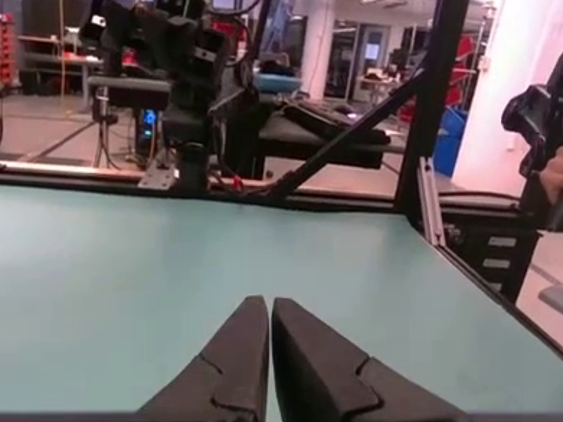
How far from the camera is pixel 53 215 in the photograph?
0.613m

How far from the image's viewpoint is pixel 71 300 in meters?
0.423

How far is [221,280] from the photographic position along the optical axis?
19.97 inches

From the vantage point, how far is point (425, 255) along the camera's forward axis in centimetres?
65.2

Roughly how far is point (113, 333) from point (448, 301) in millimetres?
360

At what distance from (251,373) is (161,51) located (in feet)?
1.728

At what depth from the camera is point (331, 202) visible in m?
0.790

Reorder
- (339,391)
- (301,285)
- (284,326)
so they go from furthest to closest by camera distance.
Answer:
(301,285)
(284,326)
(339,391)

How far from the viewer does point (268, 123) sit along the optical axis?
3.640 ft

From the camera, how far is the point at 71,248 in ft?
1.734

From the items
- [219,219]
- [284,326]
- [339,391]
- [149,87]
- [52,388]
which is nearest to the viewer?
[339,391]

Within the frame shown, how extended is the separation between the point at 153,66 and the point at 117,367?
37.3cm

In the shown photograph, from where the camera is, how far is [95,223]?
1.986 feet

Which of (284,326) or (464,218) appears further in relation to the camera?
(464,218)

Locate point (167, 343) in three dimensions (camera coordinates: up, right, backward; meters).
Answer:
(-0.113, -0.097, -0.384)

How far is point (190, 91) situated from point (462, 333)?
47.0cm

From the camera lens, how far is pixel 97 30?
548 millimetres

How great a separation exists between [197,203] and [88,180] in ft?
0.639

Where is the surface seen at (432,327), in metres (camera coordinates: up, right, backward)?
(-0.116, 0.147, -0.472)

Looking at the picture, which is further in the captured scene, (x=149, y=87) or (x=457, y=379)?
(x=149, y=87)

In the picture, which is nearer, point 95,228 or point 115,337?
point 115,337

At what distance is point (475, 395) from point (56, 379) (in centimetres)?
32.4

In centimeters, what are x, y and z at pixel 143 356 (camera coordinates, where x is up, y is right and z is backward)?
(-11.8, -11.2, -36.1)
